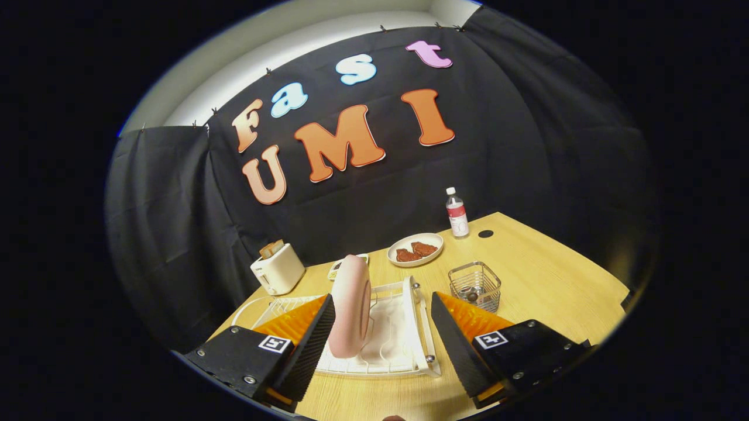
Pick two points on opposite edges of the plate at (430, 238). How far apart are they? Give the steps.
True size ≈ 19.8 cm
Edges: (388, 258), (443, 242)
Size in pixels = √((443 − 388)² + (258 − 242)²) = 57 px
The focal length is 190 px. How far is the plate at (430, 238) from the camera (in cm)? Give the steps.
Distance from the camera = focal length × true size ÷ size in pixels = 190 × 19.8 ÷ 57 = 66.0 cm
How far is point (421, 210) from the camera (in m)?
0.784
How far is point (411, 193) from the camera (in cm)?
77.1
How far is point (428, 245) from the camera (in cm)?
63.1
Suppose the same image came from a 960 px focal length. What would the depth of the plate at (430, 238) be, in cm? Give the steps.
Distance from the camera = focal length × true size ÷ size in pixels = 960 × 19.8 ÷ 57 = 333.5 cm
